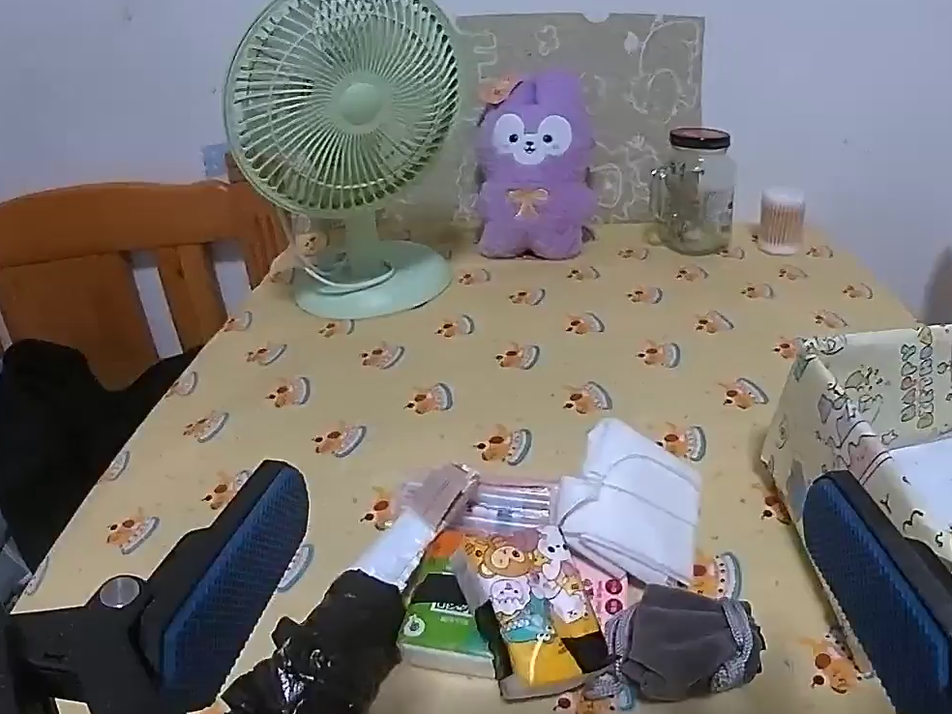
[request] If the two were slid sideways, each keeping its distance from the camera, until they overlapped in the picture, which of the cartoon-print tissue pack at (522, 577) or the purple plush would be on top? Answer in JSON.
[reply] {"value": "the cartoon-print tissue pack"}
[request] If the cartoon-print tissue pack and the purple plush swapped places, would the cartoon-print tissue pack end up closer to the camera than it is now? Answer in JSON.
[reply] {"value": "no"}
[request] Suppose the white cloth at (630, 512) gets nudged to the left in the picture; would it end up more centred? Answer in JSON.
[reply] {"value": "yes"}
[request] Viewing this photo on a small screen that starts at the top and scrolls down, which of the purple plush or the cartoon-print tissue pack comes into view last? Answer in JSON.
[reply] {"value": "the cartoon-print tissue pack"}
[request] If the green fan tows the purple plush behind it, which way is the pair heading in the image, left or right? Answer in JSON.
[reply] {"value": "left"}
